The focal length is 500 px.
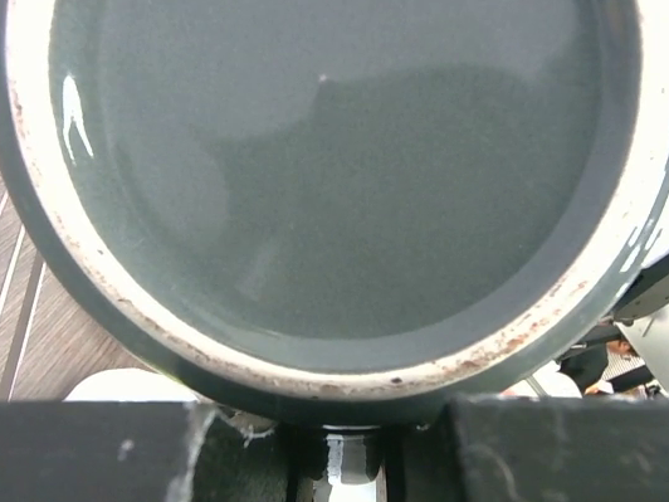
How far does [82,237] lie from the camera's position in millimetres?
65

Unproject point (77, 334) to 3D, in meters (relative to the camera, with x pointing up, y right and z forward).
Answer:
(-0.063, -0.196, 0.384)

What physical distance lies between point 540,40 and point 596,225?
0.95 inches

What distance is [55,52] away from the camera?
0.064 m

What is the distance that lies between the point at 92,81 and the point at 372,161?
3.8 centimetres

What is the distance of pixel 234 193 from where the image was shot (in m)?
0.066

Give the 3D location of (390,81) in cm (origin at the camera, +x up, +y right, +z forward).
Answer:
(2.1, 0.7, 6.2)

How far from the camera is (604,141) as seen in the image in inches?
2.35

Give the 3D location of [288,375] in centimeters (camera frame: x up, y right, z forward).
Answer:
(-1.6, -0.6, 6.4)

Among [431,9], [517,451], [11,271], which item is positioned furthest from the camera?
[11,271]

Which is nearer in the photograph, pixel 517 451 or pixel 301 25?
pixel 517 451

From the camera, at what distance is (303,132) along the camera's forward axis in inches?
2.51

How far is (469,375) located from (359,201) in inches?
1.03

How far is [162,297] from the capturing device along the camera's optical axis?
2.60 inches

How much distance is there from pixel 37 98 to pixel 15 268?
0.370 metres

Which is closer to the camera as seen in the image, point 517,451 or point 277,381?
point 517,451

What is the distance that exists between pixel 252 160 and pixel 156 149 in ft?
0.043

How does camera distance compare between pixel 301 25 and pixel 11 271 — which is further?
pixel 11 271

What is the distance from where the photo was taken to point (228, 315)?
67 mm

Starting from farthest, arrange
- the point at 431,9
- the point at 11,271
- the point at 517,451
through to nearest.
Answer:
the point at 11,271
the point at 431,9
the point at 517,451

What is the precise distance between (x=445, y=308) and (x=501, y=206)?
1.5 cm

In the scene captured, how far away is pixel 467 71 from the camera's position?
6.2 cm

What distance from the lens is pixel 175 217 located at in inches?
2.63
